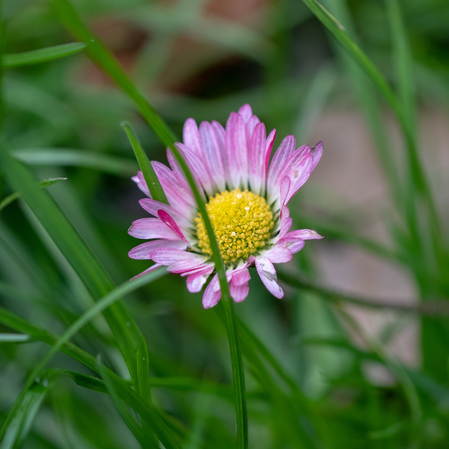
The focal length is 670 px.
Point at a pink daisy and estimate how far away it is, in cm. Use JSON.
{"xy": [228, 206], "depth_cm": 7.5}
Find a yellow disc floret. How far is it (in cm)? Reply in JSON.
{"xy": [236, 224], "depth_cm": 7.3}
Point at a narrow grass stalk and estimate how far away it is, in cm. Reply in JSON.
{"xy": [144, 165], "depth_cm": 6.2}
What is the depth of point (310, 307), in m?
0.11
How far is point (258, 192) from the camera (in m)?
0.08
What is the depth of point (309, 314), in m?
0.11
